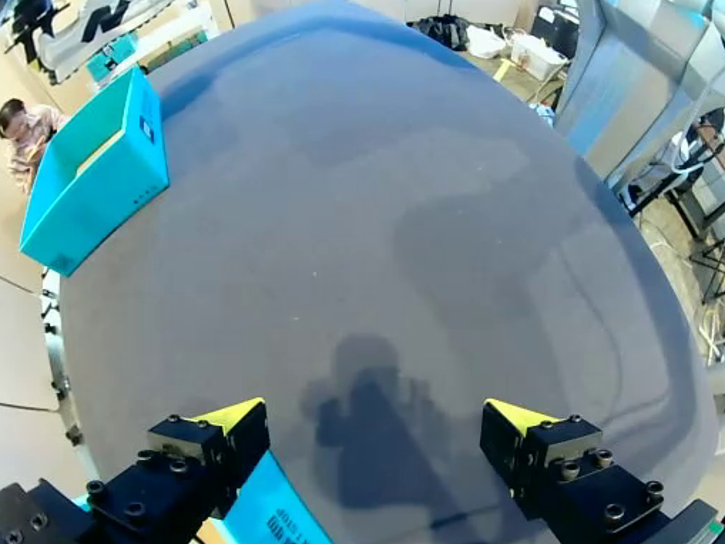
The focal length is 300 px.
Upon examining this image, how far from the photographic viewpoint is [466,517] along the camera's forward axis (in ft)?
0.77

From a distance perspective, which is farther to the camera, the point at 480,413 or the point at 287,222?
the point at 287,222

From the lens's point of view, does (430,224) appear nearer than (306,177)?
Yes

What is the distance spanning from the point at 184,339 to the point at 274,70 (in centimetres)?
55.6

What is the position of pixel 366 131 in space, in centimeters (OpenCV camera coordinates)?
(0.5, -21.6, 42.8)

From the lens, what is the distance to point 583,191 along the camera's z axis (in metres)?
0.38

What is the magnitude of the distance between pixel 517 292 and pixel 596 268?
0.477 feet

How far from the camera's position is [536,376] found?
288 millimetres

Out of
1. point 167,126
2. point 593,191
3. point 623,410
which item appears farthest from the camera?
point 167,126

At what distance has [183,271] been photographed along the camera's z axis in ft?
1.18

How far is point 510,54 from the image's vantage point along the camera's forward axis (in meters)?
1.75

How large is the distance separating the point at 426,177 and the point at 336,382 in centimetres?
28.5

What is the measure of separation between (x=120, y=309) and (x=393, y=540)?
18.91 inches

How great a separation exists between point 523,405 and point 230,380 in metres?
0.33

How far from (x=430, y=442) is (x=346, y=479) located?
0.321ft

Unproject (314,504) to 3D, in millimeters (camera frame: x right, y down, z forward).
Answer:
(-56, 249, 251)

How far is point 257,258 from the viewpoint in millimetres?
359

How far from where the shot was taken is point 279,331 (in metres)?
0.32

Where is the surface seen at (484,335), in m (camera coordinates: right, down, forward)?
(0.136, 0.070, 0.310)

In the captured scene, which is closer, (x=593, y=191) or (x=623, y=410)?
(x=623, y=410)

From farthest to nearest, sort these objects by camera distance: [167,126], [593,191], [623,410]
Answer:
1. [167,126]
2. [593,191]
3. [623,410]

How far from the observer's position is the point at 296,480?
262mm

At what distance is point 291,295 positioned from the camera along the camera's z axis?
339 mm
